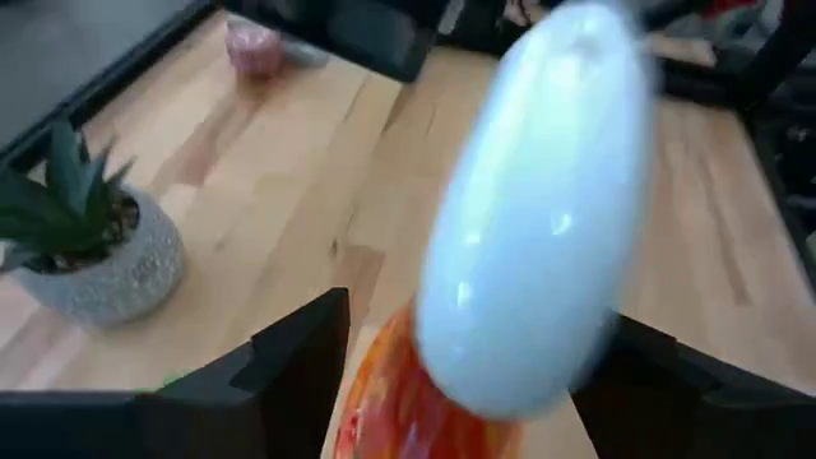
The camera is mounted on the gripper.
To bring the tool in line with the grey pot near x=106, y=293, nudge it left.
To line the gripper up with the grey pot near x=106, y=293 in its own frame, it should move 0.210m to the left and 0.073m down.
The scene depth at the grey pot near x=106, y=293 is 0.267m.
